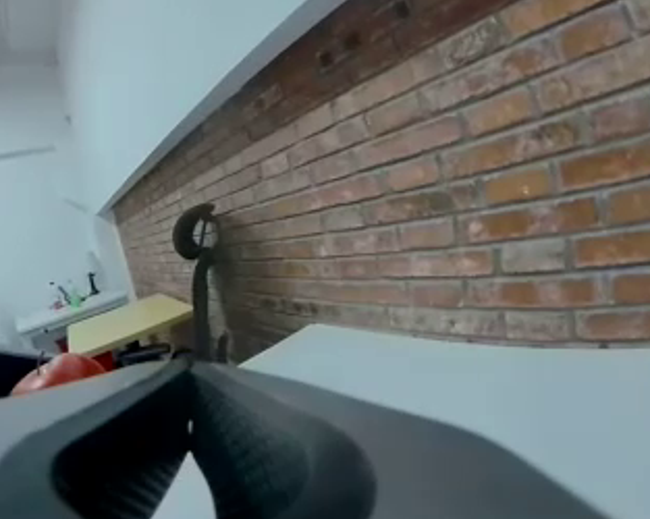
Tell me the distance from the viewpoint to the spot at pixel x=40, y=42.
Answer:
1.54 m
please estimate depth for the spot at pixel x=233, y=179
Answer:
0.94 m
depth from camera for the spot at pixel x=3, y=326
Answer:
1.47 m
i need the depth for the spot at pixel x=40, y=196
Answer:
1.71 m
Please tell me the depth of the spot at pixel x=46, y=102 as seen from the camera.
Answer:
1.71 m
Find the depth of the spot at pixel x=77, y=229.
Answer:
1.94 m
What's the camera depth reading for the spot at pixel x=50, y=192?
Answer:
1.78 m
